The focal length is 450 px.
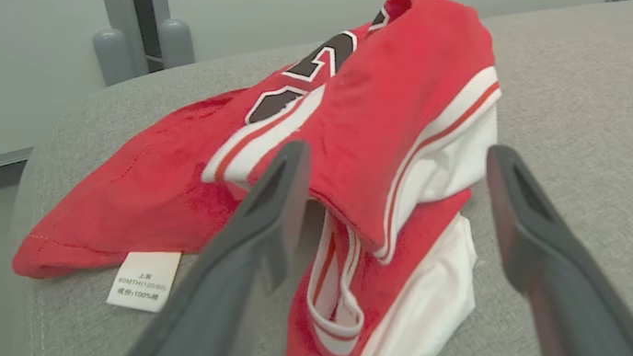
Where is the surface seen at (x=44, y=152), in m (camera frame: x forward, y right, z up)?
(0.346, -0.186, 0.019)

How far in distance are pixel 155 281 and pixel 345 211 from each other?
0.436 ft

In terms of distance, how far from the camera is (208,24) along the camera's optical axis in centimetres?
67.5

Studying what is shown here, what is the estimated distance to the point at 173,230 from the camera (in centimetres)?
24.8

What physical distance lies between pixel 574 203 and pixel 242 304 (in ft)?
0.840

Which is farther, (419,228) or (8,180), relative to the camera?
(8,180)

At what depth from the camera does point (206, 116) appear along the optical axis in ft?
1.039

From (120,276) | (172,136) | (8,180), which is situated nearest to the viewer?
(120,276)

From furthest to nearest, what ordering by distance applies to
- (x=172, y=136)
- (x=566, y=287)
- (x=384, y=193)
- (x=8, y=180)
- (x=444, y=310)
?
(x=8, y=180) > (x=172, y=136) > (x=444, y=310) > (x=384, y=193) > (x=566, y=287)

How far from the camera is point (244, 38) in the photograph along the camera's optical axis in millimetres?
713

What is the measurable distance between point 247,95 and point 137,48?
0.415 m

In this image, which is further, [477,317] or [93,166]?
[93,166]

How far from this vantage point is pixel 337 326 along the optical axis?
182 mm

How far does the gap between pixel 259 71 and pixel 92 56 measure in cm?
36.5

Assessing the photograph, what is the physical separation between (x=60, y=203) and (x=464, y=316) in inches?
8.88

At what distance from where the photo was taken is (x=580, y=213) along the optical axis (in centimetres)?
26.0

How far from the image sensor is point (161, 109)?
1.135 feet

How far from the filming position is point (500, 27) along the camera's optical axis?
45.5 cm

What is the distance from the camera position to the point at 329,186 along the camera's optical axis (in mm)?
148

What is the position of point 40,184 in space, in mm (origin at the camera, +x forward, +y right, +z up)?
(324, -175, -3)

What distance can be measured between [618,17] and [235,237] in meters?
0.595

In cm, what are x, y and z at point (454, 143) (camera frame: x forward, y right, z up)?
(20.2, 6.4, 1.5)
